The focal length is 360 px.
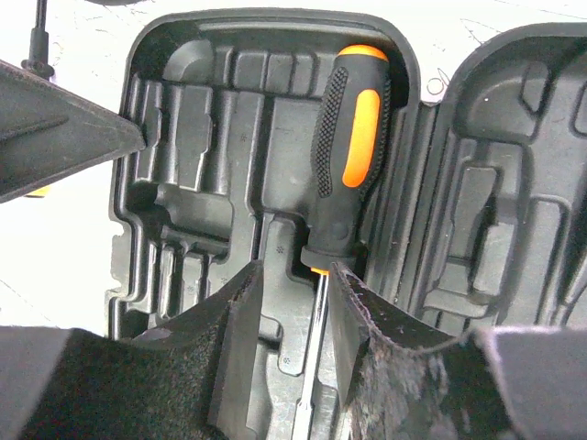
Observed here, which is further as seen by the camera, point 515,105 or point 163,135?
point 163,135

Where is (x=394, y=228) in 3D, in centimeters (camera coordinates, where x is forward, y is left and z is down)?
(15.1, -4.1, 0.2)

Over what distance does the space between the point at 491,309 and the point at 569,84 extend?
9.5 centimetres

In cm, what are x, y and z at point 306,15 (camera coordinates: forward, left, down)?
(14.5, -0.4, -8.5)

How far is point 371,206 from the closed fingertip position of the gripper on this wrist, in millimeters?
42

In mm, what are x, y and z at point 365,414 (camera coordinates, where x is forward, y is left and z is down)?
(70, -13, 37)

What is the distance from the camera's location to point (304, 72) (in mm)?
174

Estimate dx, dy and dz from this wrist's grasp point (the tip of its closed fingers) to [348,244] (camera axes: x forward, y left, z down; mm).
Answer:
(8, -23, -10)

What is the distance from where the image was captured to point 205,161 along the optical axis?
18.1cm

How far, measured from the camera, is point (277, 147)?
0.175 m

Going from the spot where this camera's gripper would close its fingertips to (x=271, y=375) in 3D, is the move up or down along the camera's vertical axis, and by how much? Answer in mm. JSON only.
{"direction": "down", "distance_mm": 61}

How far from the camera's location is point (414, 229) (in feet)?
0.499

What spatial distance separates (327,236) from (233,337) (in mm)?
86

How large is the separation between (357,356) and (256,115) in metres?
0.129

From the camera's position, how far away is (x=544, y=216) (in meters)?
0.144

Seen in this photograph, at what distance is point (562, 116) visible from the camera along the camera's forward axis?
0.474 ft

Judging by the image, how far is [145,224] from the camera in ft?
0.633

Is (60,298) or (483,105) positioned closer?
(483,105)

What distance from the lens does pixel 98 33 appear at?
22.0 centimetres

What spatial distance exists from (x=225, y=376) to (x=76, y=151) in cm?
14.6

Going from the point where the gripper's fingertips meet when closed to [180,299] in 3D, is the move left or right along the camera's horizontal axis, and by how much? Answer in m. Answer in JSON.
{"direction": "left", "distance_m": 0.065}

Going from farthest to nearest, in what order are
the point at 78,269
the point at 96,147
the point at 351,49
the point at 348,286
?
the point at 78,269 > the point at 96,147 > the point at 351,49 > the point at 348,286

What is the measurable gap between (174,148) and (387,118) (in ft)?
0.350

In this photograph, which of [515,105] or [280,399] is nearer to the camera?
[515,105]

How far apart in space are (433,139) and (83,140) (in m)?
0.157

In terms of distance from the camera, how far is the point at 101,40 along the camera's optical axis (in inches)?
8.67

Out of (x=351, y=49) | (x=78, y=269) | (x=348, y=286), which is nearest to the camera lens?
(x=348, y=286)
